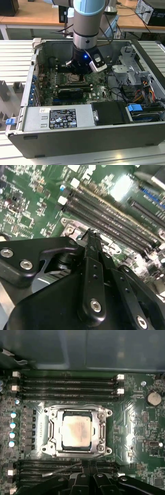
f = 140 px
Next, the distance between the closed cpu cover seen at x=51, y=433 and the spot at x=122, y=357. roughly 14 cm
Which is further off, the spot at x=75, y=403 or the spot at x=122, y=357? the spot at x=75, y=403
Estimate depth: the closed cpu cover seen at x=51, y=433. roughly 20 cm
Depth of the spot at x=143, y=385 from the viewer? roughly 21 cm
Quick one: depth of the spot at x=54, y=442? roughly 19 cm
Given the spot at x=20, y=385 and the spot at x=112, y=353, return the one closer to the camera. the spot at x=112, y=353
